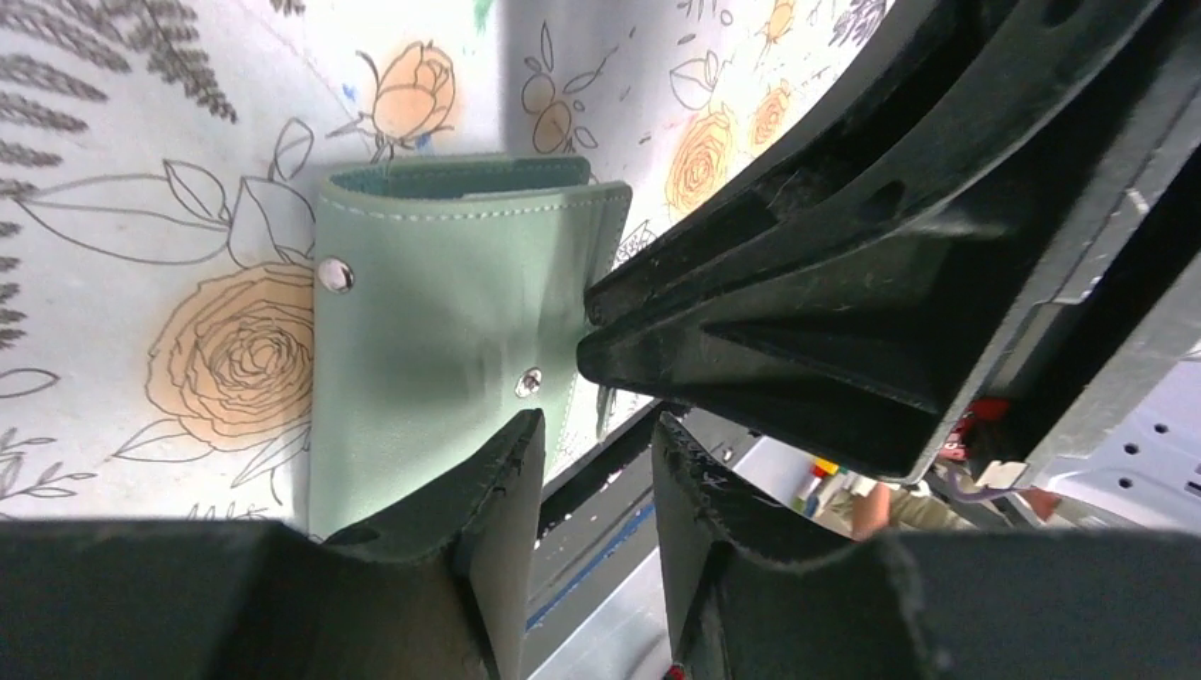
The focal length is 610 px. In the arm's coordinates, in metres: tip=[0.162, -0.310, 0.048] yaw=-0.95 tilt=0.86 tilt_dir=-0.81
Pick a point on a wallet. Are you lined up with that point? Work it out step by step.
Wallet: at (425, 326)
Where the gripper would land if lowered straight down: (530, 378)
Gap right in the image ≈ -0.024 m
Gap up in the image ≈ 0.035 m
Image right, in the arm's axes = (cos(yaw), sin(yaw)) = (cos(-0.95), sin(-0.95)) = (0.582, -0.813)
Image up, in the arm's axes = (-sin(yaw), cos(yaw)) = (0.813, 0.582)
Move = gap right × image right + gap up × image up = -0.024 × (0.582, -0.813) + 0.035 × (0.813, 0.582) = (0.014, 0.040) m
Goal = tip + move = (0.162, -0.310) + (0.014, 0.040) = (0.176, -0.270) m
Distance to move = √(0.014² + 0.040²) = 0.042 m
Lined up (within 0.02 m)? 0.042 ≥ 0.02, so no
